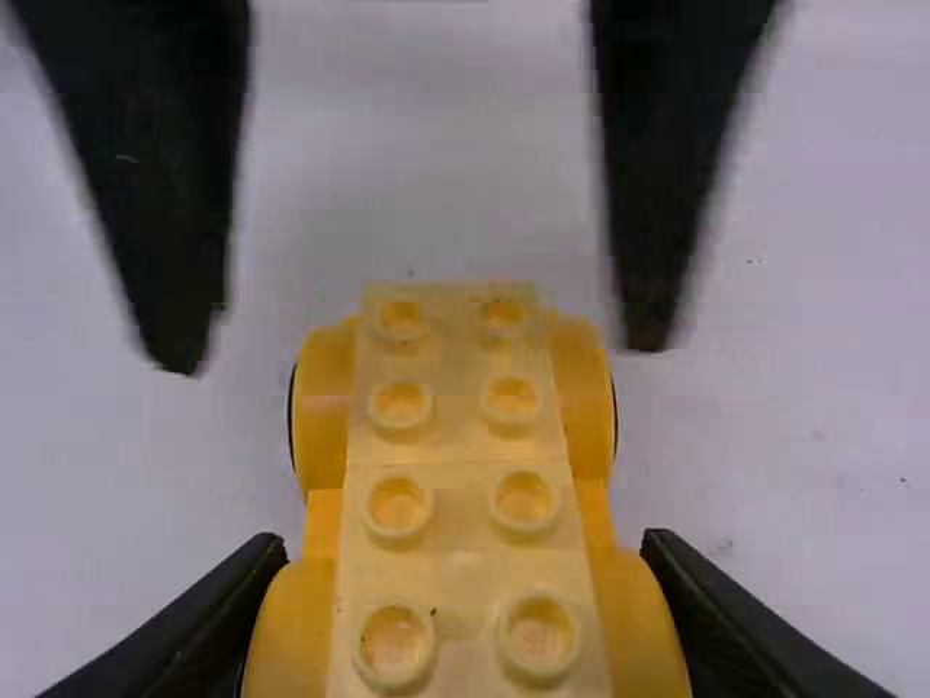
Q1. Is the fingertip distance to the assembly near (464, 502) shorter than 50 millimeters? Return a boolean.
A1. true

